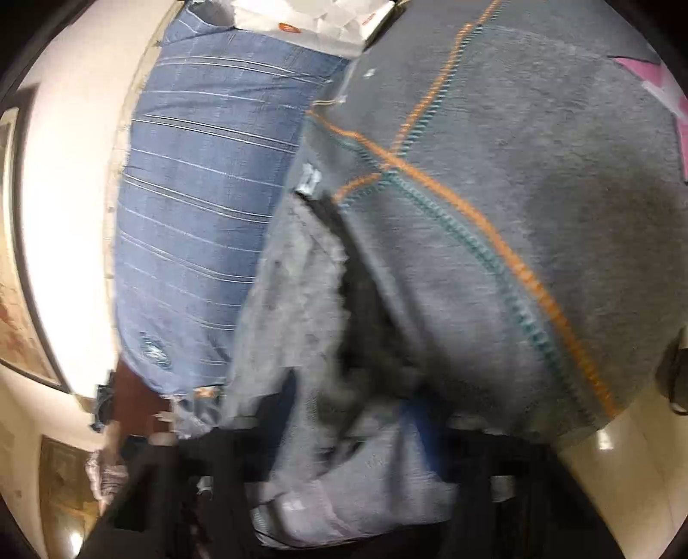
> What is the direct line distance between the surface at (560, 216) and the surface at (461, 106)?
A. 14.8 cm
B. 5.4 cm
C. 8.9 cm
C.
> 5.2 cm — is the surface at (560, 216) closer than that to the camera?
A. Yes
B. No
B.
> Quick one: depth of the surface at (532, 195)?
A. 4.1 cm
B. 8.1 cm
B.
